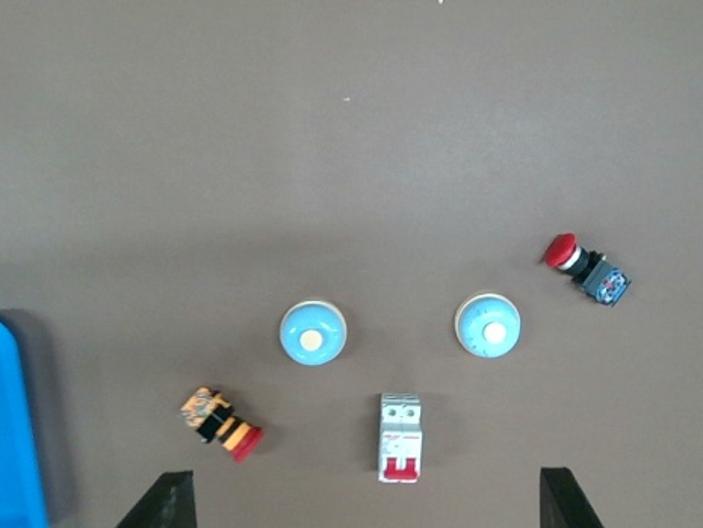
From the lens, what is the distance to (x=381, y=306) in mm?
577

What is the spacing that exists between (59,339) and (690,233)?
63.1 centimetres

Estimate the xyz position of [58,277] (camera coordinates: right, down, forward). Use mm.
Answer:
(-279, 13, 584)

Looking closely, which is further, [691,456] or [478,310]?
[691,456]

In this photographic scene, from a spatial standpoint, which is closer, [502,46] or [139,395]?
[502,46]

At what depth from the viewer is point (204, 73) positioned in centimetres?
55.7

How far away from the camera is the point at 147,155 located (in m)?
0.567

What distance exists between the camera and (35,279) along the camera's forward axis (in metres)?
0.585

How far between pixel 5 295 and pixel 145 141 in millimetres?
202

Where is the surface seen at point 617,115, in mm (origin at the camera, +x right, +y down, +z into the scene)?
(259, -144, 546)

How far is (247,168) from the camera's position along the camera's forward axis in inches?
22.27

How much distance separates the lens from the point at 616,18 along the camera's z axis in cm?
53.5

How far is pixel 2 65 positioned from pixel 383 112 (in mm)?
350

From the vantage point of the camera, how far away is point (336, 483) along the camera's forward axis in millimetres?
601

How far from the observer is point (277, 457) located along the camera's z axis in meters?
0.599

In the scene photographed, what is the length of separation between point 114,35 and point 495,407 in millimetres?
509

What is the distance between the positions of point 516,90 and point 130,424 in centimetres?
50.0

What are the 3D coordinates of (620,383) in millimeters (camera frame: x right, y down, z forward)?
(277, 123, 578)

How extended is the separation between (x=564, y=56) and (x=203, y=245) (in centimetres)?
39.0

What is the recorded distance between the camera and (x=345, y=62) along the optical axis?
0.550 metres
